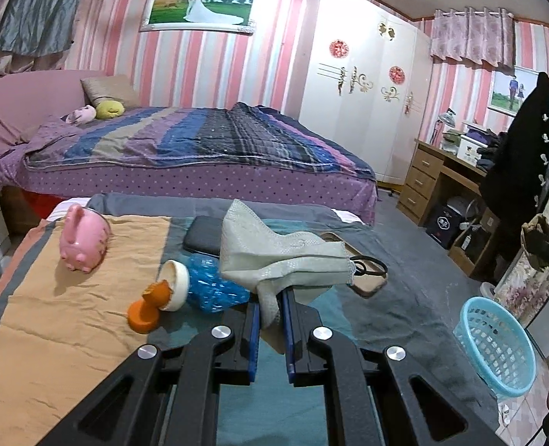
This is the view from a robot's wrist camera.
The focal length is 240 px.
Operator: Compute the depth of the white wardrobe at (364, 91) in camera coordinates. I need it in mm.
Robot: The camera is separated from the white wardrobe at (364, 91) by 2076 millimeters.
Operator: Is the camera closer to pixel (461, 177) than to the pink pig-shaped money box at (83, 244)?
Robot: no
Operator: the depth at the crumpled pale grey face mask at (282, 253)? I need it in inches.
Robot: The crumpled pale grey face mask at (282, 253) is at a depth of 4.5 inches.
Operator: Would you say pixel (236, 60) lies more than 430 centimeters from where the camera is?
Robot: no
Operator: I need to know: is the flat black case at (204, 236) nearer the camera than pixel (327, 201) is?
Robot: yes
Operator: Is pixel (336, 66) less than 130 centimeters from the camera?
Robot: no
